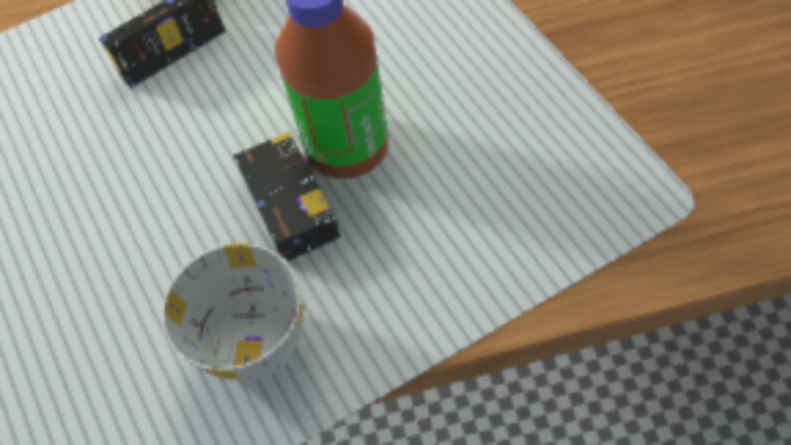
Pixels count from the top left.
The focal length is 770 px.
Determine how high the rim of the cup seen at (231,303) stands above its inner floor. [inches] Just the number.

1.9

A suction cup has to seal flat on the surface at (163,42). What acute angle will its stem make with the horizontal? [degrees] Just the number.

0

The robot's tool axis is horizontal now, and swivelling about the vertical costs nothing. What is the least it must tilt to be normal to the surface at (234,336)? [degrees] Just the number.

89

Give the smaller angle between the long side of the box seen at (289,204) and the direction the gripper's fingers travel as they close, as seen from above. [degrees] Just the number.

64

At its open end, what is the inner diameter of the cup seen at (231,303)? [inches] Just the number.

2.9

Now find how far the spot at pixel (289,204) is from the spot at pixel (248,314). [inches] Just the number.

2.8

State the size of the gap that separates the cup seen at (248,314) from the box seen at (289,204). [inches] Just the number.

0.8

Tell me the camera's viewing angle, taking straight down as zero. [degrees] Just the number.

32

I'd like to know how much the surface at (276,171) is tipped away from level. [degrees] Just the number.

0

